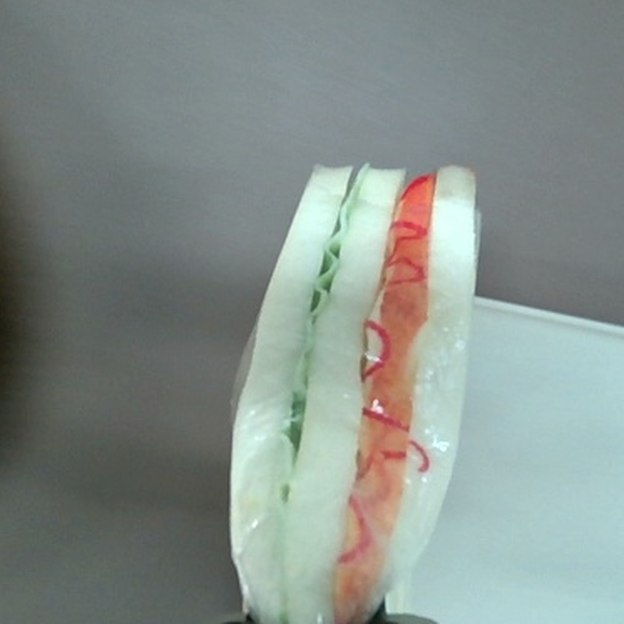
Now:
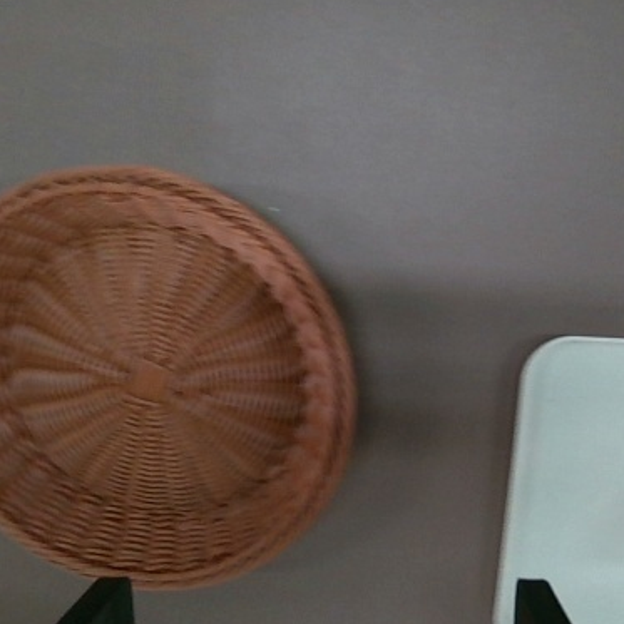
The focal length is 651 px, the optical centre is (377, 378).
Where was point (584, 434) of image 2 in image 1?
hidden
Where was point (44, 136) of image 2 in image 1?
out of view
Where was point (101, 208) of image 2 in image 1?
out of view
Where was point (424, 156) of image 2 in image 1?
out of view
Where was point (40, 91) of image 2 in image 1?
out of view
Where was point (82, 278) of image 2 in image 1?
out of view
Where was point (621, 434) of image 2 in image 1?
[466, 461]
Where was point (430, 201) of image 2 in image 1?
[179, 9]
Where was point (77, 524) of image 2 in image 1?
out of view
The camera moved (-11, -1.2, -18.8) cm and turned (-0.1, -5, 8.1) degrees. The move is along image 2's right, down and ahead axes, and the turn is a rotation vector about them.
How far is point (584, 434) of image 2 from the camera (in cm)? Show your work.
Same point in image 1: hidden, so can't triangulate
Depth by eye ≈ 48.5 cm
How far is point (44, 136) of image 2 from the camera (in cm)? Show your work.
Same point in image 1: out of view, so can't triangulate
Depth by eye ≈ 43.7 cm
